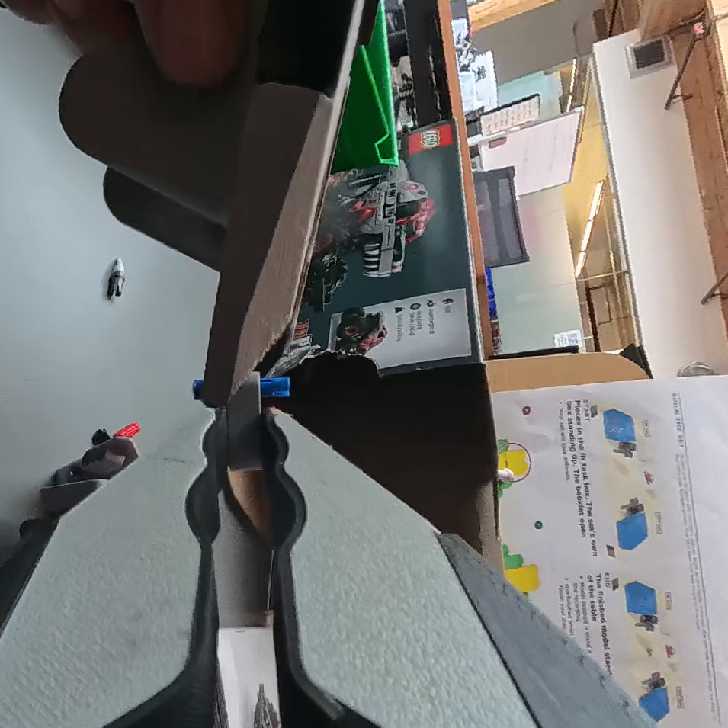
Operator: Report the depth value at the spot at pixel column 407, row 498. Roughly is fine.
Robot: 38 cm from the camera.
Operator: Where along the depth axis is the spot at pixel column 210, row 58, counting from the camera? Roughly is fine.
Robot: About 13 cm from the camera.
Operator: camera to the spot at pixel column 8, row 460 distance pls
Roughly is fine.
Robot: Close to 18 cm.
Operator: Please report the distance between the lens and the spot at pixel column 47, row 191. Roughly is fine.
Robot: It's about 23 cm away.
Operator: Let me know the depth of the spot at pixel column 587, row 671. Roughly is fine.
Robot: The camera is 7 cm from the spot at pixel column 587, row 671.
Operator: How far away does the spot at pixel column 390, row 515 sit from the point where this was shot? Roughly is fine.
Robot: Somewhere near 10 cm.
